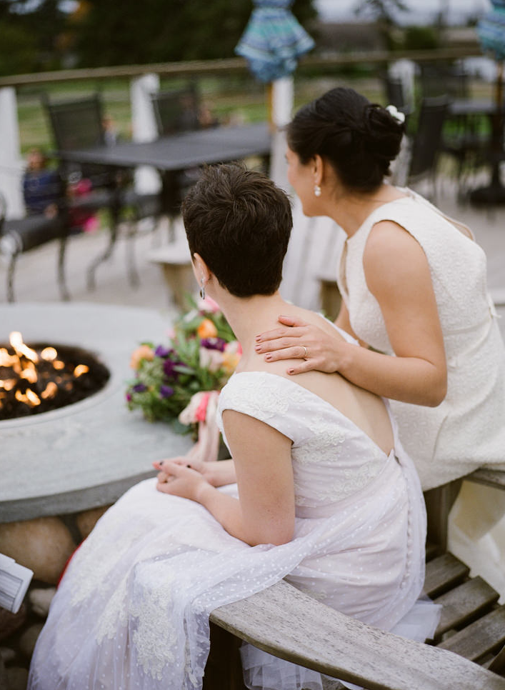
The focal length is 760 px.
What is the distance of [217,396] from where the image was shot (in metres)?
2.37

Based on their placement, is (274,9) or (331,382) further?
(274,9)

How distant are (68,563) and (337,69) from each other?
2721 cm

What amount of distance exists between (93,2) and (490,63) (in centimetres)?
2230

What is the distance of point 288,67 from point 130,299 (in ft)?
7.20

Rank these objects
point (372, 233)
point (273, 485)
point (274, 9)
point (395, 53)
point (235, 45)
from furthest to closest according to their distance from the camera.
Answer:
point (235, 45), point (395, 53), point (274, 9), point (372, 233), point (273, 485)

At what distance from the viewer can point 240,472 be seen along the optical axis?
156cm

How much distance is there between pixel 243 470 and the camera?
155 centimetres

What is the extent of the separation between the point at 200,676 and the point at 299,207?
290cm

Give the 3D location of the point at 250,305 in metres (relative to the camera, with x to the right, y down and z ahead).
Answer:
(0.00, -0.09, 1.70)

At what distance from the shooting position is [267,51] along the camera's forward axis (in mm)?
5796

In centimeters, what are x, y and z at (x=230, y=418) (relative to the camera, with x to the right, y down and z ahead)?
(-4, 15, 154)

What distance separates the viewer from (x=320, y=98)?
206 centimetres

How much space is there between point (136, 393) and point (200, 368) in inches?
9.4

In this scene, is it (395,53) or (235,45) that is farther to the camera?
(235,45)

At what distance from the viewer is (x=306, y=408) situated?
5.16 feet

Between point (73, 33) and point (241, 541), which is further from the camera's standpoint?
point (73, 33)

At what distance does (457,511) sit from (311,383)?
2.75ft

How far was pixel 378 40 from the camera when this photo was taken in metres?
32.7

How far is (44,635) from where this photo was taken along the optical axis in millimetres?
1900

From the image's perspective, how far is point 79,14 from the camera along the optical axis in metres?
33.5

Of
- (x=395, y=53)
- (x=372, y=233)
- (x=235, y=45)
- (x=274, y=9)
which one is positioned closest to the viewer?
(x=372, y=233)

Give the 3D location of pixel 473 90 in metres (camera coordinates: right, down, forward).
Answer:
(6.55, -7.56, 22.67)
